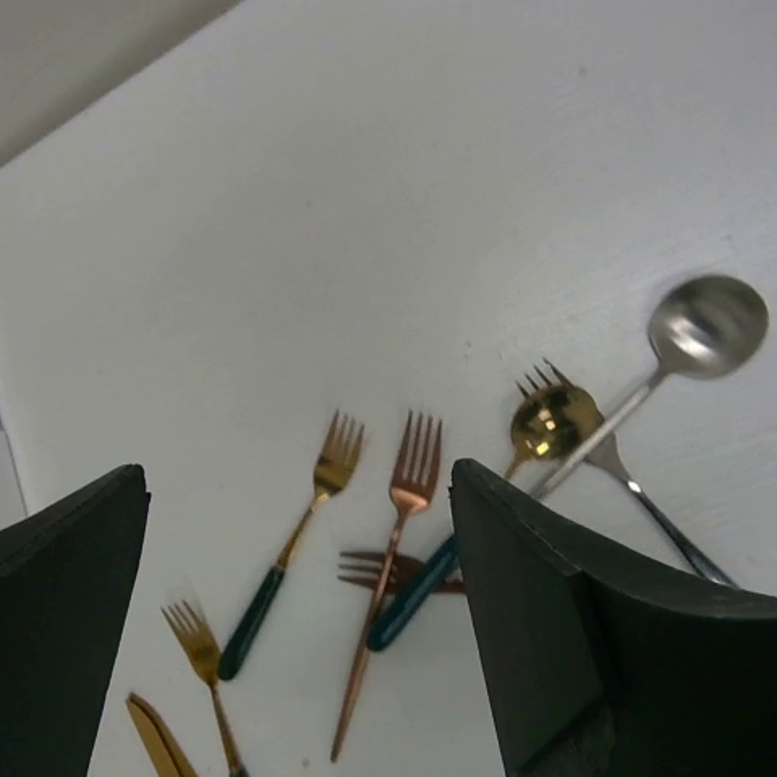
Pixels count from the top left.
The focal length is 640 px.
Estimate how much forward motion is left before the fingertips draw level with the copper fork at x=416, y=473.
The copper fork at x=416, y=473: 5 in.

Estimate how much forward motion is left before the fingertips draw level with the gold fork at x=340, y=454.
The gold fork at x=340, y=454: 6 in.

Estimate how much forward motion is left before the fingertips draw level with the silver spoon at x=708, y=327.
The silver spoon at x=708, y=327: 5 in.

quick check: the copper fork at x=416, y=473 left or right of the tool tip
I'm going with right.

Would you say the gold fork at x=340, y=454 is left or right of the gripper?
Looks like right.

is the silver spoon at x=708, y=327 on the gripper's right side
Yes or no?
Yes.

